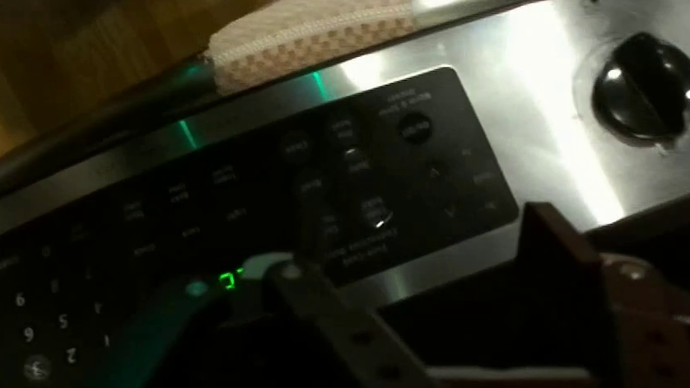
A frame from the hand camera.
hey which is further back, the surface at x=649, y=92 or the surface at x=139, y=77 surface at x=139, y=77
